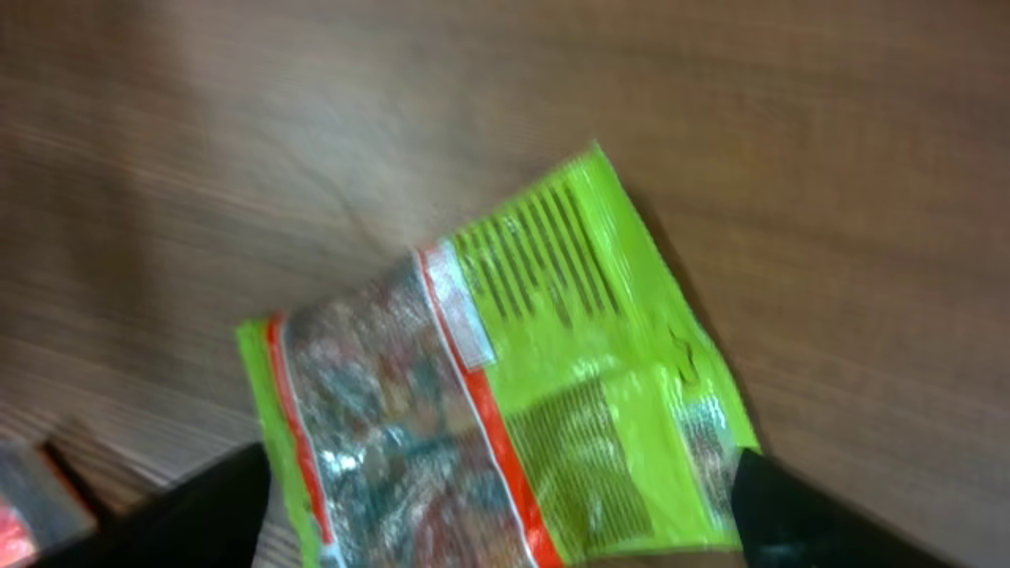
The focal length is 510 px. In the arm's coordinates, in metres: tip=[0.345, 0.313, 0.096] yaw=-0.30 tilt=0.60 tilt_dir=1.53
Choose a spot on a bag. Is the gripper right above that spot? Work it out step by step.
Bag: pixel (507, 426)
Going straight down, the gripper lands at: (546, 415)
Gap right in the picture ~ -0.015 m
Gap up in the picture ~ -0.005 m
Picture right, in the arm's axes = (cos(yaw), sin(yaw)) = (cos(-0.30), sin(-0.30)) = (0.955, -0.296)
Picture up, in the arm's axes = (-sin(yaw), cos(yaw)) = (0.296, 0.955)
Move = gap right * picture right + gap up * picture up = -0.015 * (0.955, -0.296) + (-0.005) * (0.296, 0.955) = (-0.016, 0.000) m
New position = tip + move = (0.345, 0.313) + (-0.016, 0.000) = (0.329, 0.313) m
Distance to move = sqrt((-0.016)**2 + 0.000**2) = 0.016 m
Lined up (within 0.02 m)? 0.016 < 0.02, so yes
